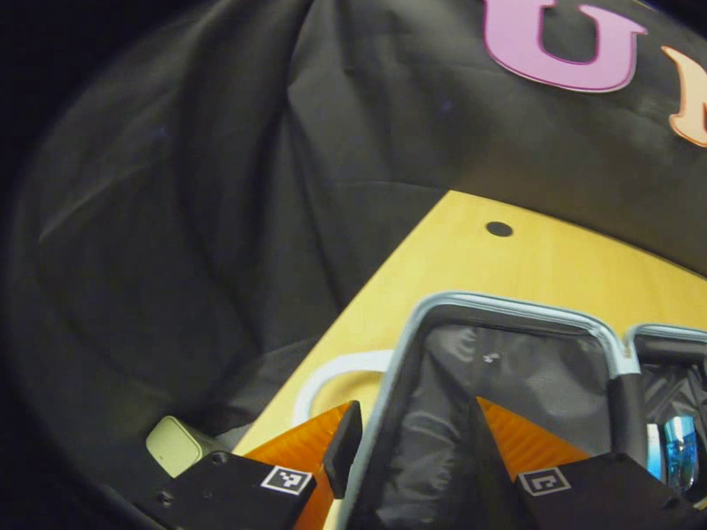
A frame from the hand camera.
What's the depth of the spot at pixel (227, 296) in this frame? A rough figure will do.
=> 61cm.
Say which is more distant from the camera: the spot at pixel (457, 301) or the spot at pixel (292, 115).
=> The spot at pixel (292, 115).
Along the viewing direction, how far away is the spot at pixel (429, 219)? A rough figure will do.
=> 51cm.
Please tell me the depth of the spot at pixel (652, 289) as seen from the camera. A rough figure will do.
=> 29cm.
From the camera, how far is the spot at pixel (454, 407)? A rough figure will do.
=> 19cm.
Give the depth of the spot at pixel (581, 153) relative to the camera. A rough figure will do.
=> 35cm.
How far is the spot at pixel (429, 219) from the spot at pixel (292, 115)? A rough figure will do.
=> 40cm.
